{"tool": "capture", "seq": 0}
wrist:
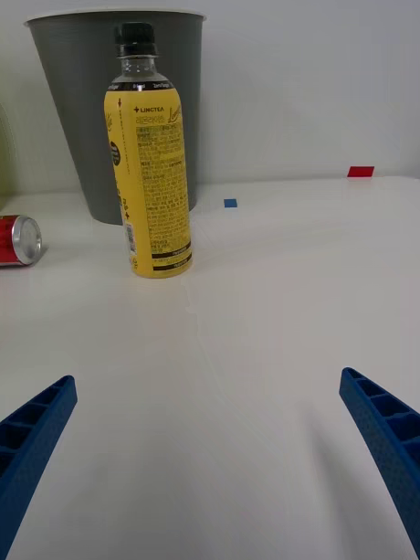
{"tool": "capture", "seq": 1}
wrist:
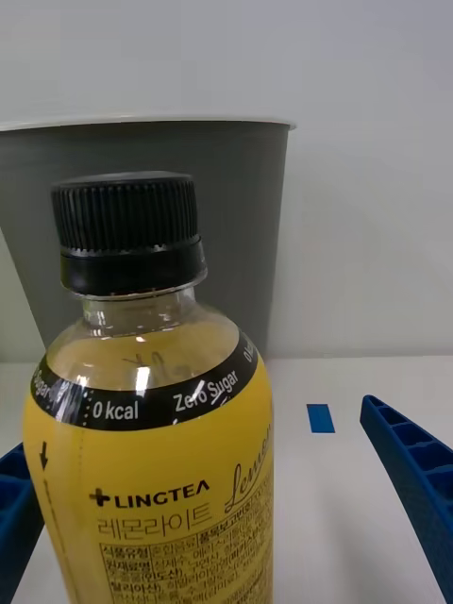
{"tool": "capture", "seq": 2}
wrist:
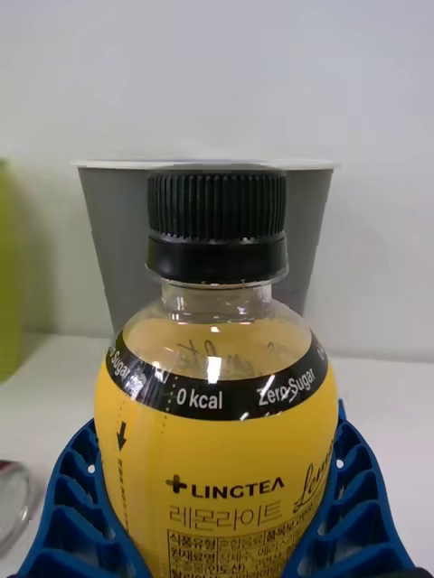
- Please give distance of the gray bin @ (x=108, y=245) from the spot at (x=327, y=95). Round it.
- about 25 centimeters
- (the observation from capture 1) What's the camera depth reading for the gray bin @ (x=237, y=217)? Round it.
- about 21 centimeters
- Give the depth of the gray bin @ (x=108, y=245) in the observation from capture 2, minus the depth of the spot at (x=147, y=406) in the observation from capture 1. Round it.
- 18 centimeters
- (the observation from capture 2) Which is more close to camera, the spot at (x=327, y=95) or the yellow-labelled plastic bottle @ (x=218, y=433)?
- the yellow-labelled plastic bottle @ (x=218, y=433)
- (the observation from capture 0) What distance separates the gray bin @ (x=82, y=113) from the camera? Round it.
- about 40 centimeters
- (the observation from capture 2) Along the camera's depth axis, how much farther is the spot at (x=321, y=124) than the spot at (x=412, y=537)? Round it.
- about 11 centimeters
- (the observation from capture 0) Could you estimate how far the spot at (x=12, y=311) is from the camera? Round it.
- about 31 centimeters
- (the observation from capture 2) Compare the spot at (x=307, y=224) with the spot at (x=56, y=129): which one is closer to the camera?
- the spot at (x=307, y=224)
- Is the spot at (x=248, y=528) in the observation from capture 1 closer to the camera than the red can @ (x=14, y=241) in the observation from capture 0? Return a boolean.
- true
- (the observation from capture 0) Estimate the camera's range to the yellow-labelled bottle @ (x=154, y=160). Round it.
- about 29 centimeters
